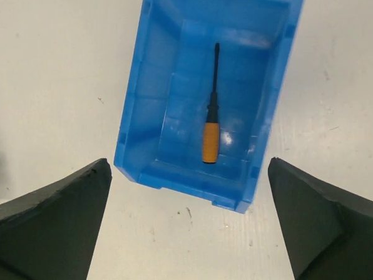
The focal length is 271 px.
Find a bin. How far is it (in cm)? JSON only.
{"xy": [143, 104], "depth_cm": 30.3}
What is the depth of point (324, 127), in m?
0.35
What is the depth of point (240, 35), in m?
0.35
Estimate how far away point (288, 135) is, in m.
0.36
